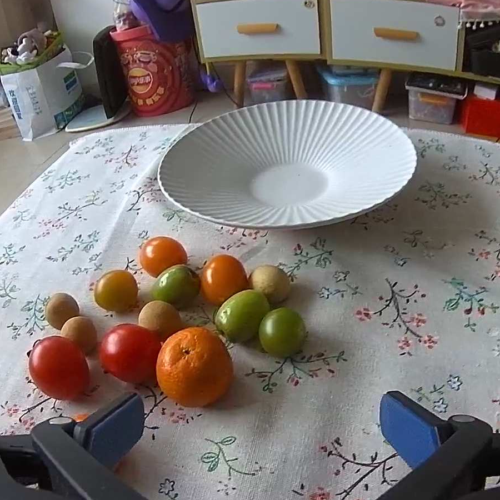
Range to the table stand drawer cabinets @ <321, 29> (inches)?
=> about 38 inches
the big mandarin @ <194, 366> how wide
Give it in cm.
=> about 4 centimeters
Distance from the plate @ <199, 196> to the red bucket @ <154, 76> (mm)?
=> about 1173 millimeters
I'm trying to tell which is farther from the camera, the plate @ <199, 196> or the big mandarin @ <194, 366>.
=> the plate
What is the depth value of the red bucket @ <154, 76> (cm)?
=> about 122 centimeters
